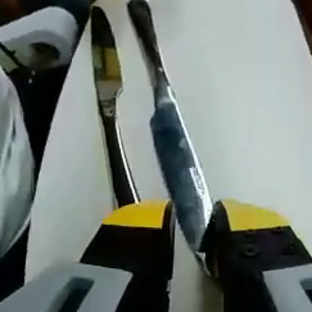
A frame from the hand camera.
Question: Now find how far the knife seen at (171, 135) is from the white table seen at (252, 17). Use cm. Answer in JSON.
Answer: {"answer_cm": 11.9}

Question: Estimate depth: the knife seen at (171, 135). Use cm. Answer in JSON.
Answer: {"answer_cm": 14.7}

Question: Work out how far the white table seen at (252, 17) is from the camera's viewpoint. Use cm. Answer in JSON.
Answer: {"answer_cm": 18.0}

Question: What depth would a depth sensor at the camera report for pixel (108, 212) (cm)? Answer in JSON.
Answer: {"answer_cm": 13.6}

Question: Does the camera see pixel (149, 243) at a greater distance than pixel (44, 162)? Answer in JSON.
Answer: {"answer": false}

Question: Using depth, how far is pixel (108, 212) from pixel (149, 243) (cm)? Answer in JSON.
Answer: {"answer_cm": 5.8}

